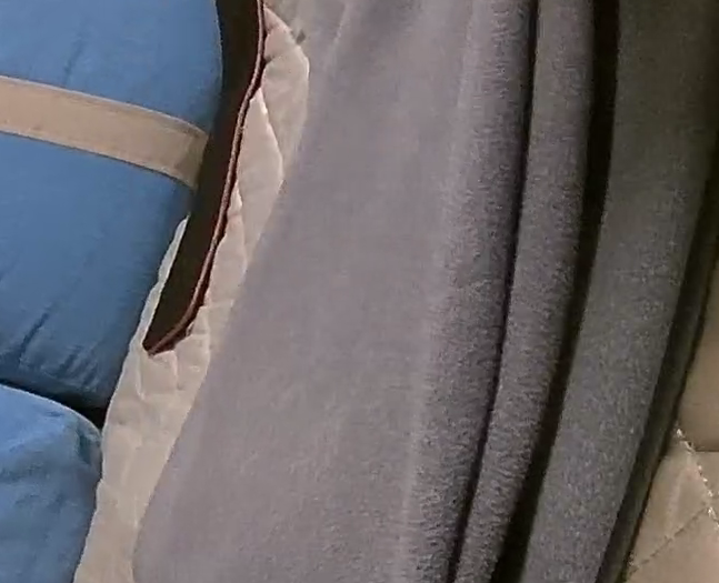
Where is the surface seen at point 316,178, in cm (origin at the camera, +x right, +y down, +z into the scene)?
(-1.1, -3.2, 23.0)

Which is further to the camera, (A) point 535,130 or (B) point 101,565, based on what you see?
(B) point 101,565

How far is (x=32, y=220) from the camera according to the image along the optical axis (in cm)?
55.8

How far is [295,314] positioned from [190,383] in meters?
0.251

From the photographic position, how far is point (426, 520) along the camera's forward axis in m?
0.135

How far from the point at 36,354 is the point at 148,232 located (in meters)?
0.118

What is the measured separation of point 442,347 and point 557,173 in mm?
38

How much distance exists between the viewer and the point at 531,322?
141 millimetres

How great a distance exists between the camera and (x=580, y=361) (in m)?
0.142

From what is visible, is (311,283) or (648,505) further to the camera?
(311,283)

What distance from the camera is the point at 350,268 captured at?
7.86 inches

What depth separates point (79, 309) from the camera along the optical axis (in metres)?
0.561

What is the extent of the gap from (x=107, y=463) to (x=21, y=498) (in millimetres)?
65

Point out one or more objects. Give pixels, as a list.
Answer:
- grey-blue fleece garment (371,357)

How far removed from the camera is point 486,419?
0.140 metres

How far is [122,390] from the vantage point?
1.793ft

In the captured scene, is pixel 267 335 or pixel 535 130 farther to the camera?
pixel 267 335

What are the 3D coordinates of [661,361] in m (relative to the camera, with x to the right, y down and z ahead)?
(0.052, 0.010, 0.137)
